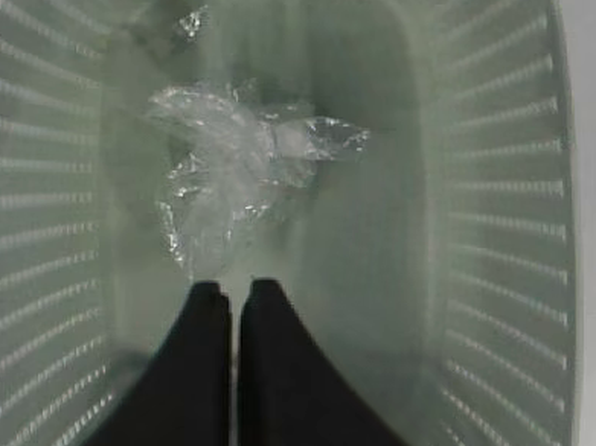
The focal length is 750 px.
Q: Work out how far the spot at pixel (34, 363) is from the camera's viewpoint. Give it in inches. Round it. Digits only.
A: 9
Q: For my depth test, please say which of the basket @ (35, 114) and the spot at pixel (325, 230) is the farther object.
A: spot at pixel (325, 230)
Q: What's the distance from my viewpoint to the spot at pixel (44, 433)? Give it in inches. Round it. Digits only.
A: 9
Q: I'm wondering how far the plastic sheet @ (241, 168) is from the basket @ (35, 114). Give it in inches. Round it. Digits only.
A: 3
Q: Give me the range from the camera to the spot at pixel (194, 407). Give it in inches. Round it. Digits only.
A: 3
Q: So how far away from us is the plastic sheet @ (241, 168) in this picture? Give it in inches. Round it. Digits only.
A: 10
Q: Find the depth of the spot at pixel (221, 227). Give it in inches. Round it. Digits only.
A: 11
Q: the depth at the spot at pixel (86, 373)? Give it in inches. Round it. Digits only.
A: 10
